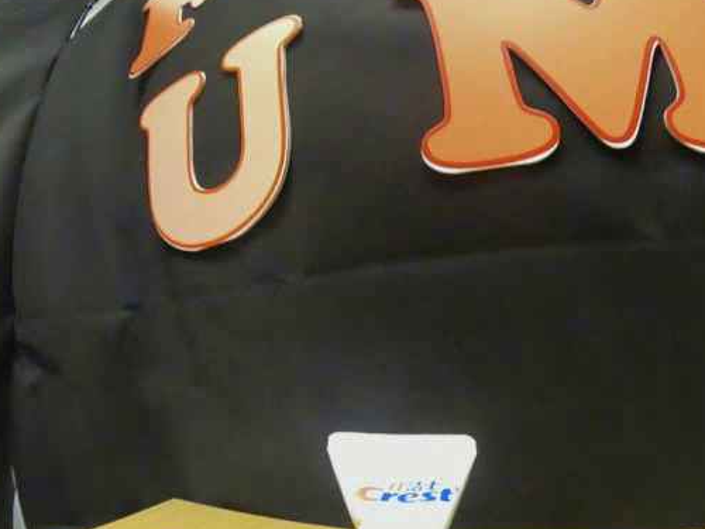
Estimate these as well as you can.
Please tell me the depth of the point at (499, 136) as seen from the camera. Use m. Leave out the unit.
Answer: 0.351
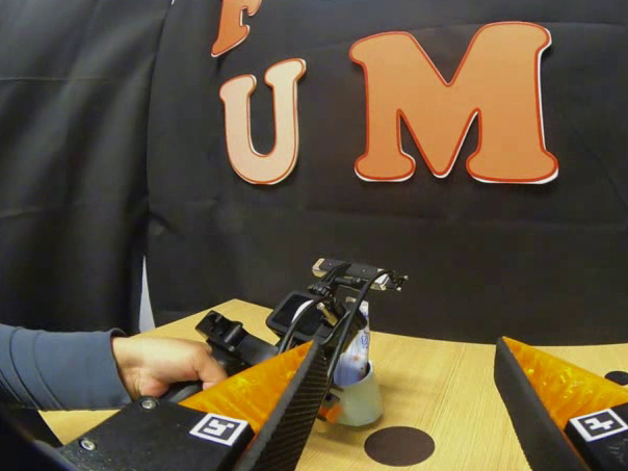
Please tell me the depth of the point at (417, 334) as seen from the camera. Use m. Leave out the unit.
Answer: 0.639
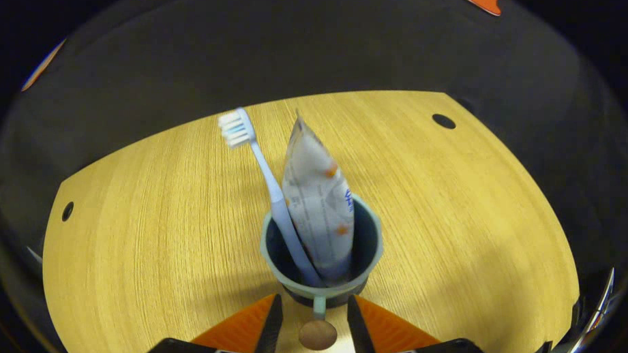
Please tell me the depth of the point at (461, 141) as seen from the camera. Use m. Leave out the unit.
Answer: 0.371
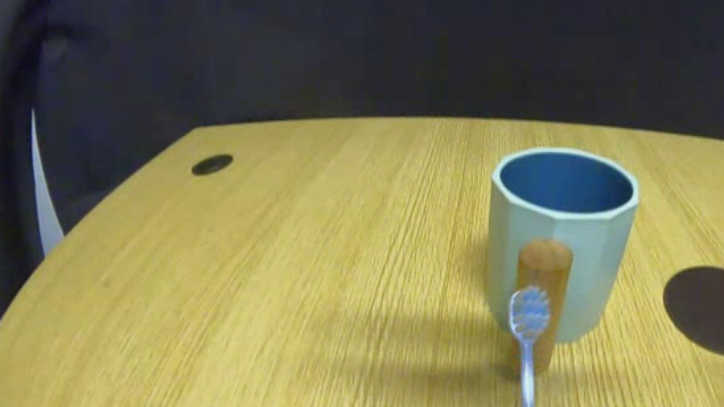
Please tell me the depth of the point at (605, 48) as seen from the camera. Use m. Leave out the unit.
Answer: 0.416
